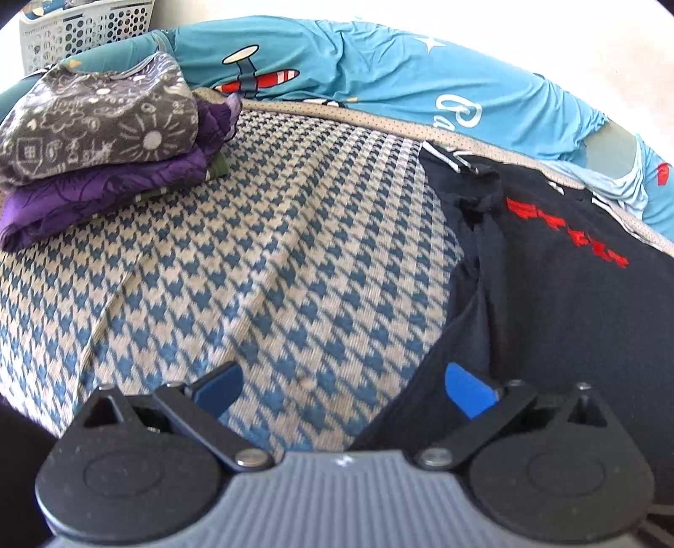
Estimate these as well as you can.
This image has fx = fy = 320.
<question>depth of the houndstooth bed cover located at (x=252, y=252)
(in inches) Answer in a sentence.</question>
<answer>I'd say 9.5 in.</answer>
<question>depth of the black shirt located at (x=568, y=315)
(in inches) Answer in a sentence.</question>
<answer>I'd say 9.1 in.</answer>
<question>depth of the spot at (x=209, y=274)
(in inches) Answer in a sentence.</question>
<answer>I'd say 8.5 in.</answer>
<question>depth of the spot at (x=137, y=160)
(in inches) Answer in a sentence.</question>
<answer>I'd say 8.7 in.</answer>
<question>depth of the spot at (x=472, y=88)
(in inches) Answer in a sentence.</question>
<answer>I'd say 16.1 in.</answer>
<question>depth of the spot at (x=372, y=133)
(in inches) Answer in a sentence.</question>
<answer>I'd say 17.0 in.</answer>
